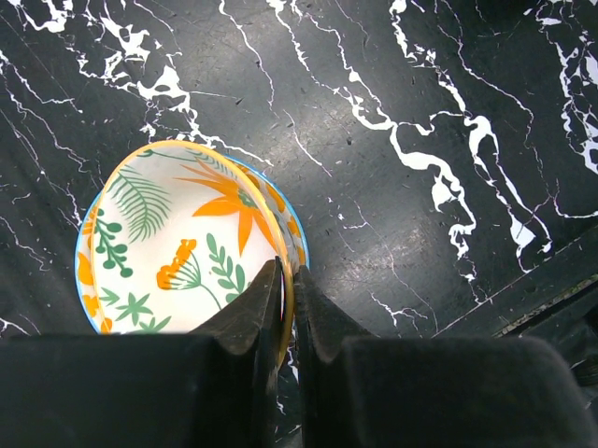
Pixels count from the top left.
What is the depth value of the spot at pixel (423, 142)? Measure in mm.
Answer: About 243 millimetres
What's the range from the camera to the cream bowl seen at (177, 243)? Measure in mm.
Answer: About 187 millimetres
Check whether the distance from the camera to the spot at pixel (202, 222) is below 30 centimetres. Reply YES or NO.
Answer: YES
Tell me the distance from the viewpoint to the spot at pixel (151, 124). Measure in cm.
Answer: About 24.0 centimetres
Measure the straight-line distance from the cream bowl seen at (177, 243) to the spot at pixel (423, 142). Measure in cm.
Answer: About 16.9 centimetres
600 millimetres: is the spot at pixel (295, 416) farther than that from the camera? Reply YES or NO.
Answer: NO
